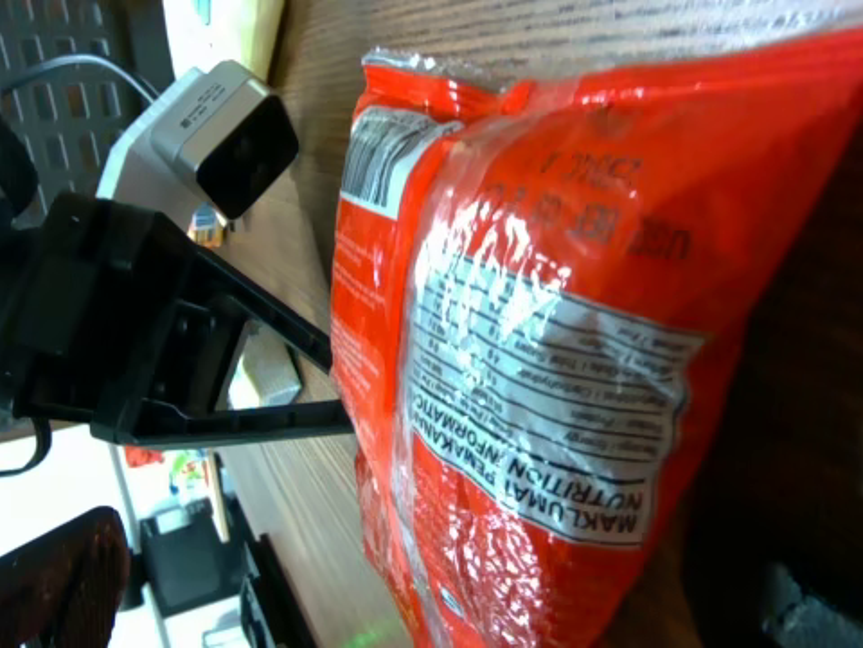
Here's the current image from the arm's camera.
estimated depth of the red pouch @ (570, 213) ... 2.5 in
the red pouch @ (570, 213) L/R of the fingertips ... right
forward end effector travel left to the barcode @ (396, 134) ... 1.4 in
in-plane offset from the gripper axis to the barcode @ (396, 134) ... left 0.1 in, up 2.3 in
required vertical fingertip shift to the red pouch @ (570, 213), wrist frame ... up 2.2 in
